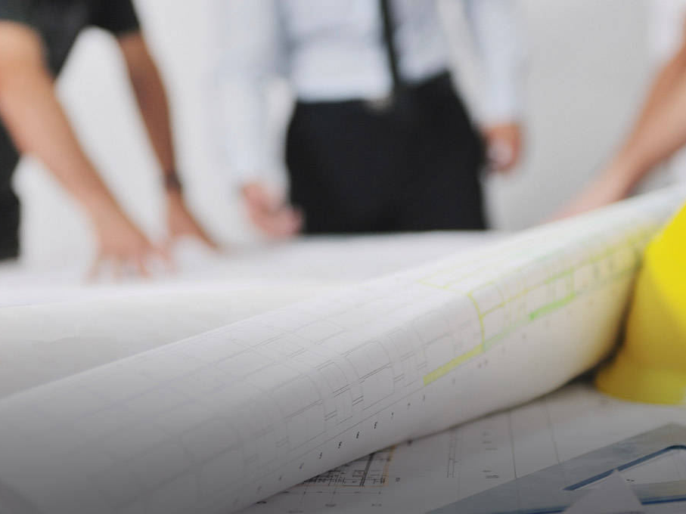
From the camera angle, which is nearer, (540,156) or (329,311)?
(329,311)

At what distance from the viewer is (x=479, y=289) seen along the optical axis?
26.6 inches

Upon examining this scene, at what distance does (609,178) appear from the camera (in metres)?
1.48

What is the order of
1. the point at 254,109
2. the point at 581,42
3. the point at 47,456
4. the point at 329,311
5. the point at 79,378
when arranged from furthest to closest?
the point at 254,109, the point at 581,42, the point at 329,311, the point at 79,378, the point at 47,456

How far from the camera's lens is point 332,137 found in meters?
1.75

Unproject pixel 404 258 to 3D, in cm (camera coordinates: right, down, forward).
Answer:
(12, 0, 130)

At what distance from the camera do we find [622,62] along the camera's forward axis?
1.44 meters

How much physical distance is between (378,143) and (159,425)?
132cm

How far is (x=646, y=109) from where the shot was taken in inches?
56.5

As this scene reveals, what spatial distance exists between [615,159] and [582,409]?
91 centimetres

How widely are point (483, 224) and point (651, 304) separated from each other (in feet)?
3.00

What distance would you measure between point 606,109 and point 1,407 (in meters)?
1.34

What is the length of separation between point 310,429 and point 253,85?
1326 mm

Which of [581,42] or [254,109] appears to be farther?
[254,109]

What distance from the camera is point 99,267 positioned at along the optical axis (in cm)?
140

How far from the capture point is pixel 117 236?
1511 mm

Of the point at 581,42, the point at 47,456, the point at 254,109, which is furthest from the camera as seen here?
the point at 254,109

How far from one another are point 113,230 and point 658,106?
3.89 feet

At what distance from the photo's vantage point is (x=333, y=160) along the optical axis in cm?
177

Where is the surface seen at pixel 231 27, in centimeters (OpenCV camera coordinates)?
(-27, -57, 175)

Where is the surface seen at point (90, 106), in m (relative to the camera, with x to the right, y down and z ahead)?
(-0.57, -0.34, 1.61)

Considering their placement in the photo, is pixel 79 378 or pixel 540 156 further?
pixel 540 156

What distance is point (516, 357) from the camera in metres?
0.69
